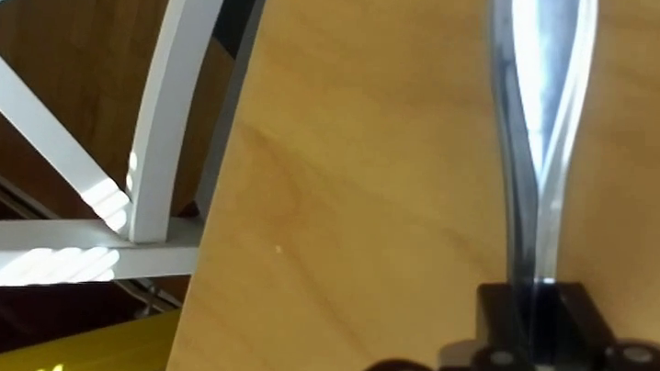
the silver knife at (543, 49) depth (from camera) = 15.0 cm
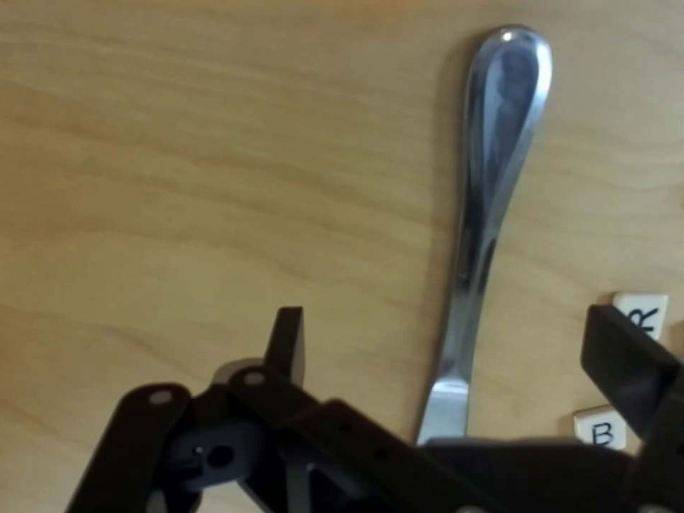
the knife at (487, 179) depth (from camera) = 16.8 cm
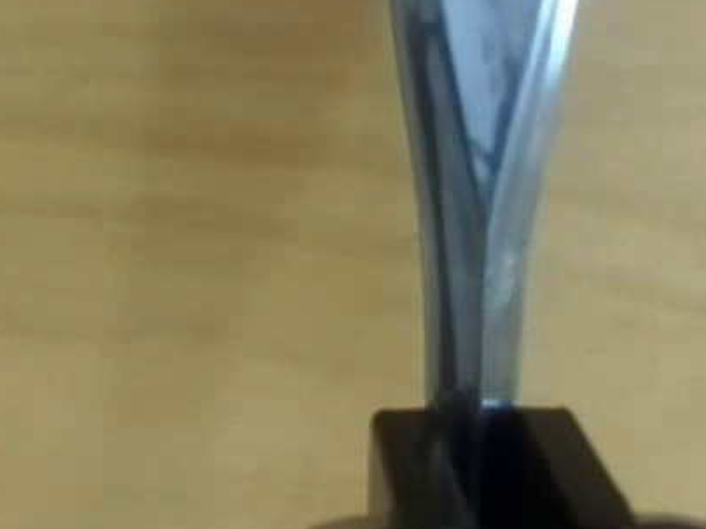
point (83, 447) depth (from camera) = 19.7 cm
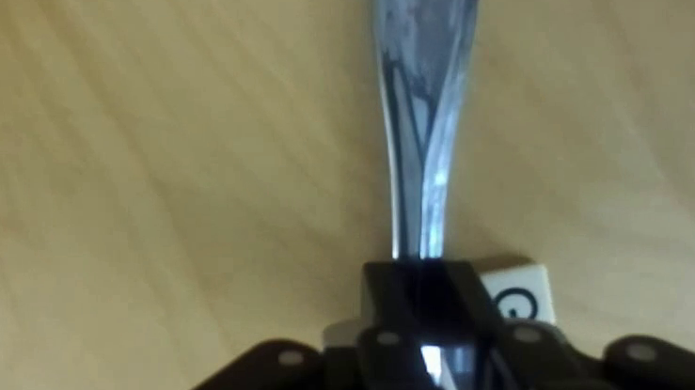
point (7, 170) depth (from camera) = 17.1 cm
